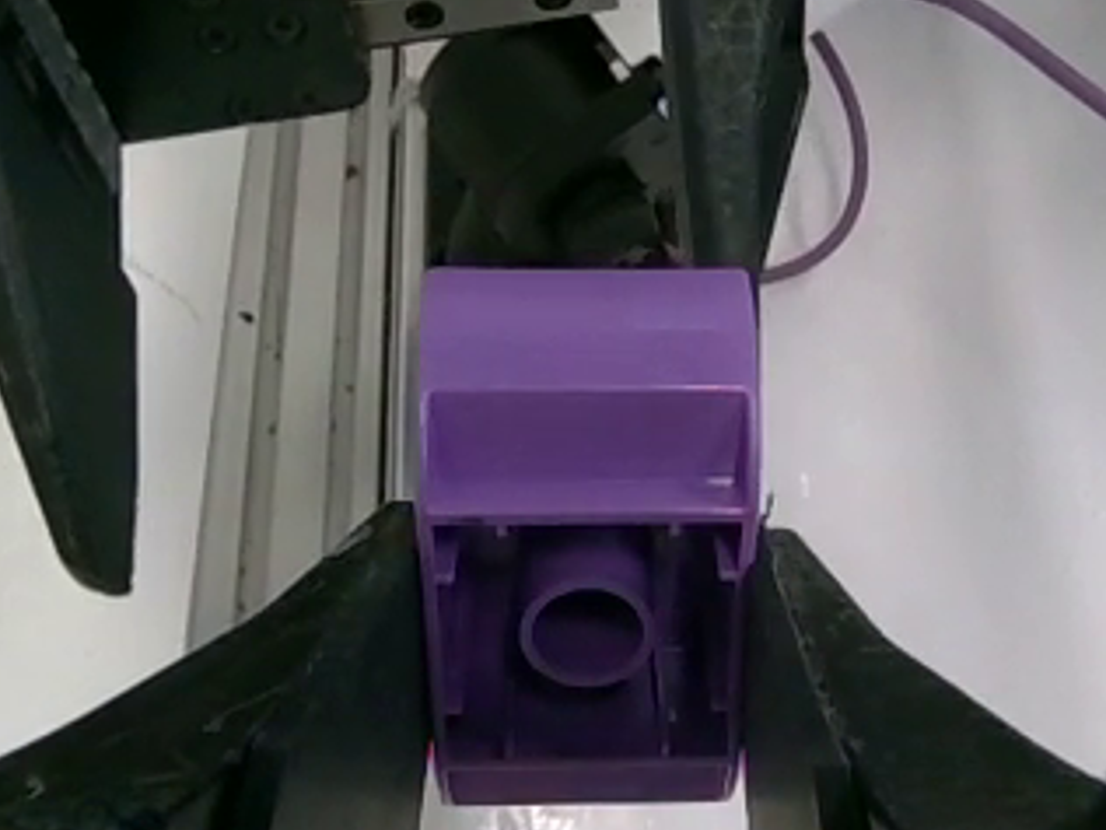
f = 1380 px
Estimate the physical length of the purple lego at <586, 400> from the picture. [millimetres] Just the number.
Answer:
57
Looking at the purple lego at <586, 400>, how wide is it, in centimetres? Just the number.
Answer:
3.2
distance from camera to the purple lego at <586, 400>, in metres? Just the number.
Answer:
0.127
